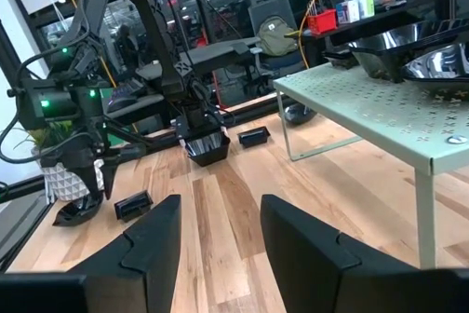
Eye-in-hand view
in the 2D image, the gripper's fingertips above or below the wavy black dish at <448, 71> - below
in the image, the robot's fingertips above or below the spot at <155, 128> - below
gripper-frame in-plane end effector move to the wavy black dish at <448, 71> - right 0.18 m and up 0.03 m
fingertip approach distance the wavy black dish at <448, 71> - 0.14 m
